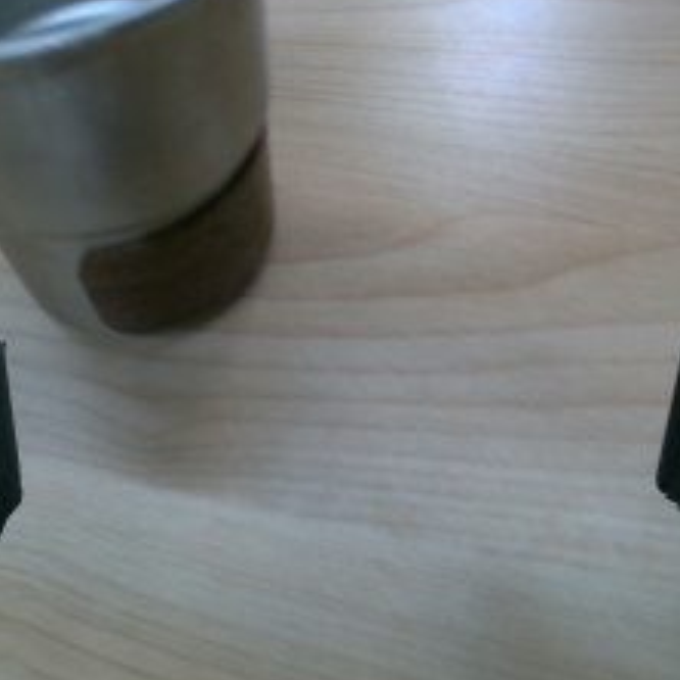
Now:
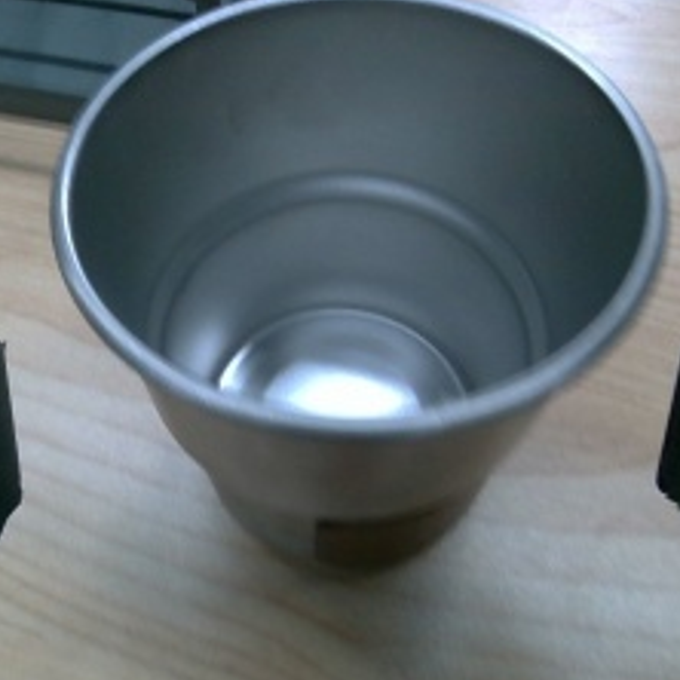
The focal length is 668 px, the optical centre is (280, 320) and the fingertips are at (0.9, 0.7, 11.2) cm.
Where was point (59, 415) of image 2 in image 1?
out of view
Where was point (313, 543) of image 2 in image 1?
[90, 296]
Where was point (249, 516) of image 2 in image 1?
[44, 285]
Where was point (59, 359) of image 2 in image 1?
out of view
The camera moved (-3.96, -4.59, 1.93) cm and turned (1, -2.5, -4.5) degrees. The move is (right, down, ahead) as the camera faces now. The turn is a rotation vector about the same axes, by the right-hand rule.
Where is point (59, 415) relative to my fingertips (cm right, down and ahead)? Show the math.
Match in image 1: out of view, so can't triangulate
Depth by eye ~ 16.4 cm
Right of the camera = (x - centre x) * depth / focal length = (59 - 280) * 16.4 / 668 = -5.4 cm
Down from the camera = (y - centre y) * depth / focal length = (415 - 320) * 16.4 / 668 = 2.3 cm
Offset = (right, down, depth) - fingertips = (-5.4, 2.3, 16.4) - (0.9, 0.7, 11.2) = (-6.3, 1.6, 5.2) cm
Is that point where the fingertips would close? no
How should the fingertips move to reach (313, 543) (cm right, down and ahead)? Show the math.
Match in image 1: (90, 296)
Lens distortion: small
Without the rotation = (90, 296) rotated by (-1, 2.5, 4.5) degrees = (123, 294)
Parallax in y = 294 - 543 = -249 px
Pixels from centre = 294 - 320 = -26 px
Depth = (focal length * move down - pixels from centre * move ahead) / parallax = (668 * (-4.59) - (-26) * 1.93) / (-249) = (-3066.12 - (-50.18)) / (-249) = -3015.94 / (-249) = 12.1 cm
Right of the camera = (x - centre x) * depth / focal length = (313 - 280) * 12.1 / 668 = 0.6 cm
Down from the camera = (y - centre y) * depth / focal length = (543 - 320) * 12.1 / 668 = 4.0 cm
Offset = (right, down, depth) - fingertips = (0.6, 4.0, 12.1) - (0.9, 0.7, 11.2) = (-0.3, 3.3, 0.9) cm
Is that point where the fingertips would close? no
